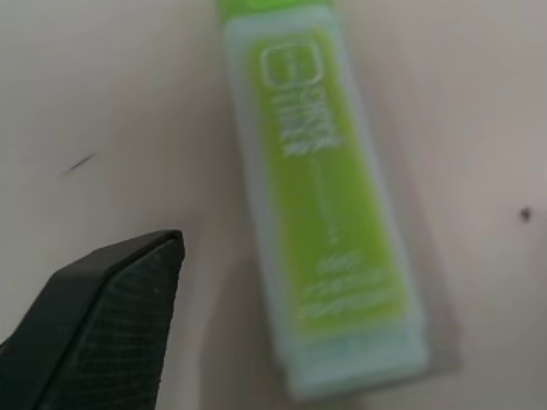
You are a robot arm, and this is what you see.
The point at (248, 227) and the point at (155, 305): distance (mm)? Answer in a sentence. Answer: Measured point to point, the point at (248, 227) and the point at (155, 305) are 34 mm apart.
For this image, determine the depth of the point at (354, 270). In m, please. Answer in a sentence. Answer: From where the picture was taken, the point at (354, 270) is about 0.093 m away.
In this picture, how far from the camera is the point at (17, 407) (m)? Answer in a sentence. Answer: The estimated depth of the point at (17, 407) from the camera is 0.060 m.
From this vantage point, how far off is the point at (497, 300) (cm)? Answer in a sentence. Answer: The point at (497, 300) is at a depth of 10.5 cm.
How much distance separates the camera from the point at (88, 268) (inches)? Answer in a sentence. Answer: The point at (88, 268) lies at roughly 3.1 in from the camera.
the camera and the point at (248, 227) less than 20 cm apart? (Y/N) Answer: Y
